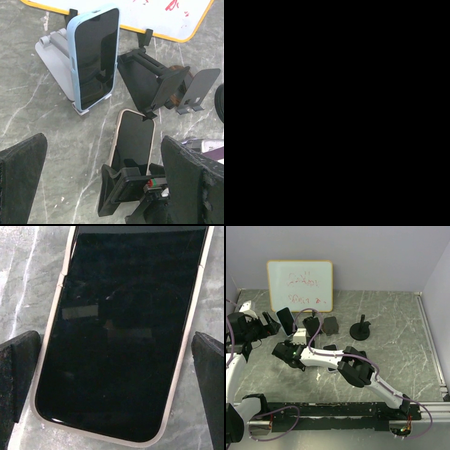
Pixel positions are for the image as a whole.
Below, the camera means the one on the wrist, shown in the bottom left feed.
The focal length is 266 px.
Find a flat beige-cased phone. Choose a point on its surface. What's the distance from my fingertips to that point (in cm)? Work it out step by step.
Where the fingertips would meet: pixel (115, 340), depth ≈ 14.9 cm
Flat beige-cased phone: pixel (124, 302), depth ≈ 15.1 cm
Forward = object depth - fingertip depth = 15.1 - 14.9 = 0.2 cm
Right of the fingertips ≈ 0.5 cm
Down from the fingertips ≈ -2.1 cm
Straight-line distance = sqrt(forward^2 + right^2 + down^2) = sqrt(0.2^2 + 0.5^2 + (-2.1)^2) = 2.2 cm
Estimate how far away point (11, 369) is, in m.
0.12
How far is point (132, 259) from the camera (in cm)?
15.1
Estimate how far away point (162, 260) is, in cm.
15.0
